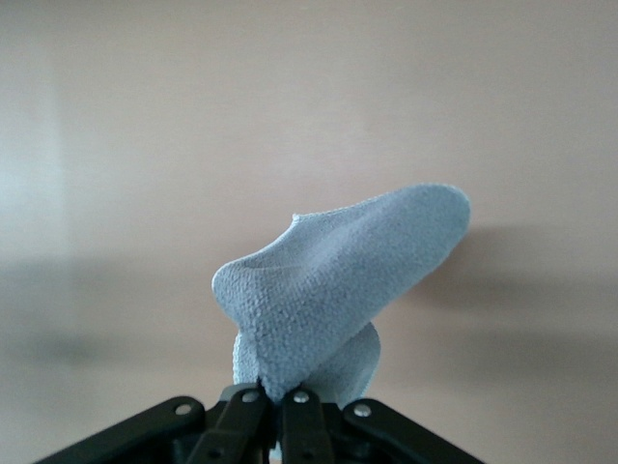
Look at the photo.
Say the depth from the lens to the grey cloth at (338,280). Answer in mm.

Approx. 160 millimeters

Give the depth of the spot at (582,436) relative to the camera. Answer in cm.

Approx. 36.5 centimeters

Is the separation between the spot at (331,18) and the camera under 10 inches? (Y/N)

N

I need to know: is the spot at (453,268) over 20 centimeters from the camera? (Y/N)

Y

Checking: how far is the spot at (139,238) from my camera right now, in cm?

Approx. 51.8 centimeters

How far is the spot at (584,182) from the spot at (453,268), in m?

Approx. 0.143 meters

